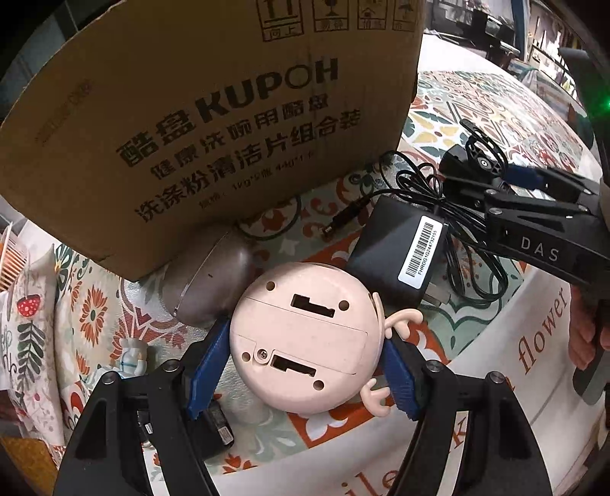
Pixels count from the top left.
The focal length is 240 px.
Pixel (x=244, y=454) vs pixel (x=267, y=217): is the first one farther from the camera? Nope.
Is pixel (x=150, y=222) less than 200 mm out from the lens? Yep.
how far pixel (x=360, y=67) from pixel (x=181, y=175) 100 mm.
